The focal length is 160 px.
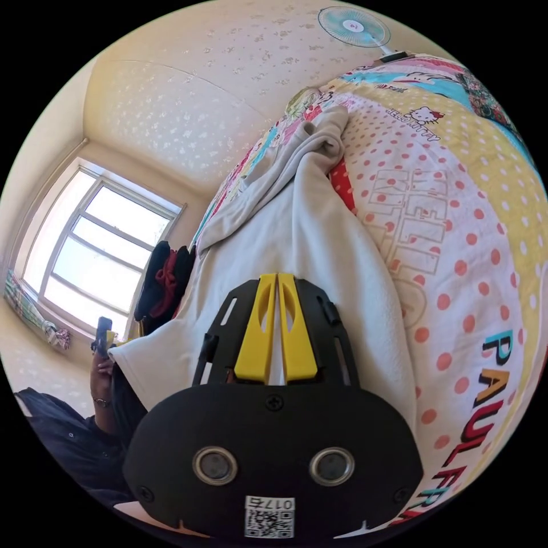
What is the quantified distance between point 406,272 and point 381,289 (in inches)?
0.74

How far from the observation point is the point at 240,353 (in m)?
0.067

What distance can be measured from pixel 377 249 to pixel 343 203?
2.30 inches

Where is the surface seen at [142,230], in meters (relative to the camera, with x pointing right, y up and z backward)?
(-1.536, 0.583, -1.427)

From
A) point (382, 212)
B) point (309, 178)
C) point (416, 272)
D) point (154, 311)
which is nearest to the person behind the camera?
point (416, 272)

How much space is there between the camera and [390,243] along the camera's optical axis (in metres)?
0.084

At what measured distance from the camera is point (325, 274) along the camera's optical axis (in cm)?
10.6

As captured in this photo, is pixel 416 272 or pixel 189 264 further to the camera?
pixel 189 264

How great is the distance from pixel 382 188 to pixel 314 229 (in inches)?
2.65

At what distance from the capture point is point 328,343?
0.226 ft

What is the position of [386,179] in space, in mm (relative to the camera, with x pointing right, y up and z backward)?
(92, 83, -97)

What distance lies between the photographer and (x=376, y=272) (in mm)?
80

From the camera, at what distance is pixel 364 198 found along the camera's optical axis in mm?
110

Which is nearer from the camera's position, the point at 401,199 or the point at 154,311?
the point at 401,199

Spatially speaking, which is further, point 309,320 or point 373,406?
point 309,320

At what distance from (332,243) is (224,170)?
1.692m

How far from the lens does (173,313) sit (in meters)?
0.581

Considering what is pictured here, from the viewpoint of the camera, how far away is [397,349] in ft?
0.191

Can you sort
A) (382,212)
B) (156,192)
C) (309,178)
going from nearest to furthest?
(382,212)
(309,178)
(156,192)

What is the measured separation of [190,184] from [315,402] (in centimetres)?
212.7

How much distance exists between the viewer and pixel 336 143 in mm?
144

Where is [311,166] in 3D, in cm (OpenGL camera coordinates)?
(4.2, 13.0, -15.3)

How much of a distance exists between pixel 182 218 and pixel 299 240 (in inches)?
74.39
